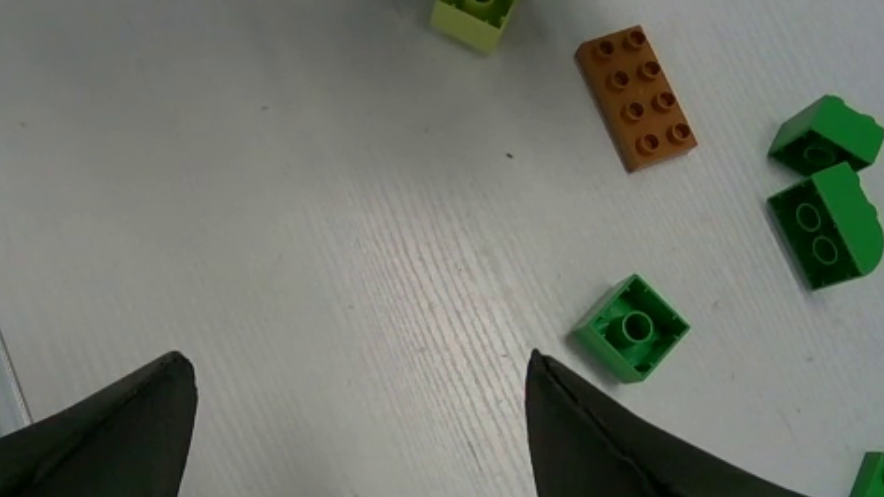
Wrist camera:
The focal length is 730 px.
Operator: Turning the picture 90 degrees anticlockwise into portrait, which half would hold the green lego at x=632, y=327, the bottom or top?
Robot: top
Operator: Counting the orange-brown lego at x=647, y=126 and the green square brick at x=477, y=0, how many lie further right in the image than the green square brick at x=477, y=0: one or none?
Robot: one
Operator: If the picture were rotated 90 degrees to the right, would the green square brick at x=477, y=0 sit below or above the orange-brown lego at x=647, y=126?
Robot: above
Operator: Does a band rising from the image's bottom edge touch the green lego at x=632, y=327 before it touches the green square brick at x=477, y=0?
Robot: yes
